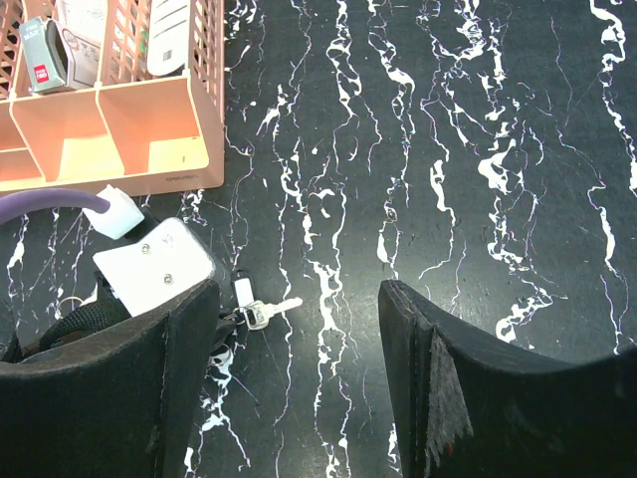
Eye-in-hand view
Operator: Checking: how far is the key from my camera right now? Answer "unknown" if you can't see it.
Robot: Around 35.2 cm.
